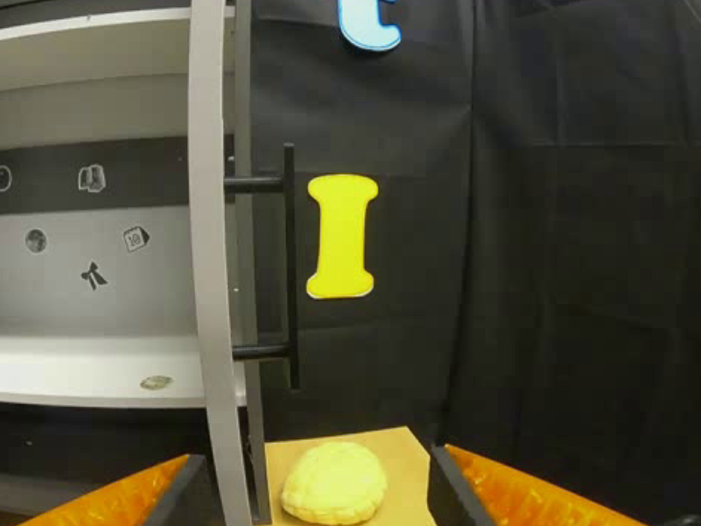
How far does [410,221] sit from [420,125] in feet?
0.928

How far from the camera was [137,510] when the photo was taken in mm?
107

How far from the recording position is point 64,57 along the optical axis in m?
0.479

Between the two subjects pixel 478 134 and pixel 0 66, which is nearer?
pixel 0 66

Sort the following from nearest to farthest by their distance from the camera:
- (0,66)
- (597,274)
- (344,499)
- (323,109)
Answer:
(0,66)
(344,499)
(597,274)
(323,109)

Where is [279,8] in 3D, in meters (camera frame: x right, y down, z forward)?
(-0.165, -0.714, 1.020)

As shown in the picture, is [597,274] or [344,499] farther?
[597,274]

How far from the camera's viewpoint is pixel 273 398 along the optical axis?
1169 mm

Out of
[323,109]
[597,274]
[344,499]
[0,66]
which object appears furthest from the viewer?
[323,109]

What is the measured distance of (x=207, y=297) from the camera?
20.8 cm

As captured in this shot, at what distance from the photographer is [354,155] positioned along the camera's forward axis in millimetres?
1138

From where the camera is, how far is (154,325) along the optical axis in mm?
755

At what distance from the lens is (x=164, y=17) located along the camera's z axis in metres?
0.403

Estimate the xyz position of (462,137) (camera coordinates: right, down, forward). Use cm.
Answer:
(30.7, -37.9, 122.9)

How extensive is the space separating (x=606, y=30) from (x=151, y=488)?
3.680 ft

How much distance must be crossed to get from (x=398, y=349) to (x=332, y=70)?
83.0 centimetres

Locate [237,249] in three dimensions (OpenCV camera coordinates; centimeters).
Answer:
(-10.8, -1.4, 44.7)

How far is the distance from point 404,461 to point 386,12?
1.227 meters

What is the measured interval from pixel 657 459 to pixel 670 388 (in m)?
0.169

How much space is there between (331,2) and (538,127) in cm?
63.1

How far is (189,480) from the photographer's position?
0.422 ft

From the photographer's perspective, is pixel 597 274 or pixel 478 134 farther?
pixel 478 134

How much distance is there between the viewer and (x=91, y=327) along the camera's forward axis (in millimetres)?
721
